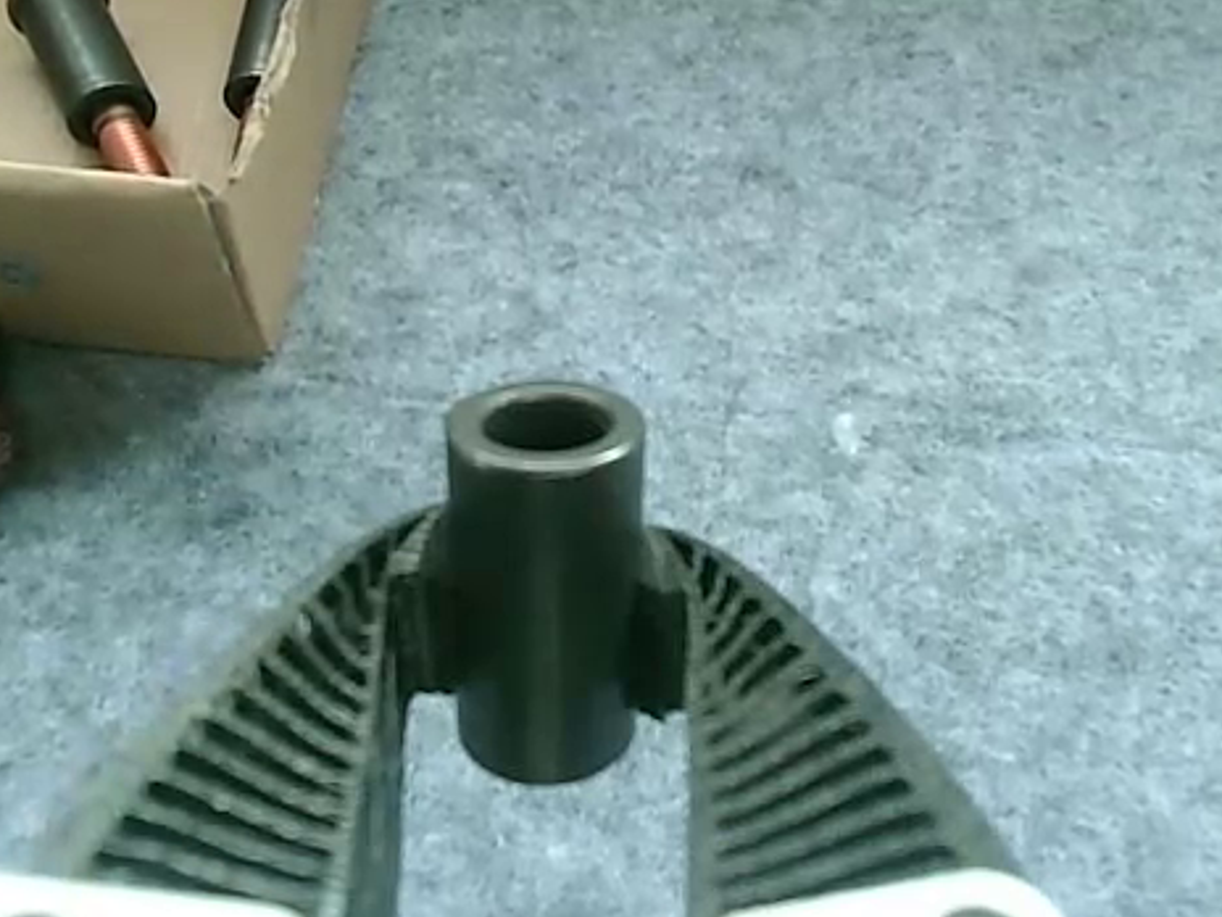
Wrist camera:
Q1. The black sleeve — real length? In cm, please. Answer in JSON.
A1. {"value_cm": 3.8}

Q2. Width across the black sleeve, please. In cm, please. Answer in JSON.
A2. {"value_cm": 1.9}

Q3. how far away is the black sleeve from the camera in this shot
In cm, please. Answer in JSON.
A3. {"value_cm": 10.2}

